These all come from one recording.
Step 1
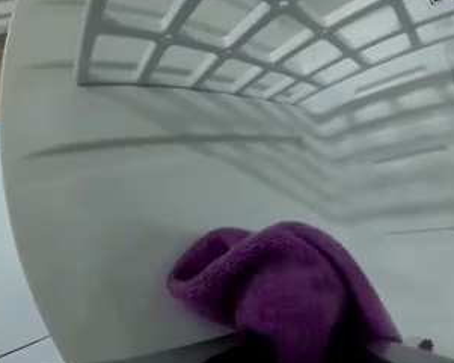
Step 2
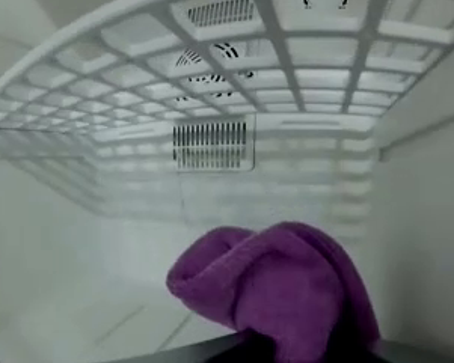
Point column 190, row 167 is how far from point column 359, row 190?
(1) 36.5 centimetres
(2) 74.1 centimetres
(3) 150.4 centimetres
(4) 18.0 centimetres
4
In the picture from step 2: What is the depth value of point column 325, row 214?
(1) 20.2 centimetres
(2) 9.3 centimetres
1
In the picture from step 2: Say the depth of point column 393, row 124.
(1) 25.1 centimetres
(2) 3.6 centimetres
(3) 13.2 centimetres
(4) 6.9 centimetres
3
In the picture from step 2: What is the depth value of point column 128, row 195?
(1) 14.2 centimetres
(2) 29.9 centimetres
2
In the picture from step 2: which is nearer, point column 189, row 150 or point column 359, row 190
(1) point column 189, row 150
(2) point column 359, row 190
2
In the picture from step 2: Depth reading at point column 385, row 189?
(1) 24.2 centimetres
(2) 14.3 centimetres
2
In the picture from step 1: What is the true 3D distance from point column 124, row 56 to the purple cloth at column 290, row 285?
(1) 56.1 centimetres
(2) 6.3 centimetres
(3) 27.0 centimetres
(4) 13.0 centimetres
4
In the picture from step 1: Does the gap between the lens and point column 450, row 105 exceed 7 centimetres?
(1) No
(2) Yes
2
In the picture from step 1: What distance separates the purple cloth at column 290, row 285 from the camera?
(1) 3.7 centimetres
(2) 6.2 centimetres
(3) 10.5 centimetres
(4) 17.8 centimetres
2
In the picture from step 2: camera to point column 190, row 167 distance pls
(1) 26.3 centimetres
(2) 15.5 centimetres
1
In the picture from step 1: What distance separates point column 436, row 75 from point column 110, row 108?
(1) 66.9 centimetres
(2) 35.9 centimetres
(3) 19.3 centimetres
3
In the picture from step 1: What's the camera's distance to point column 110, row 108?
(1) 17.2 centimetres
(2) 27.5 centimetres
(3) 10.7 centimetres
3
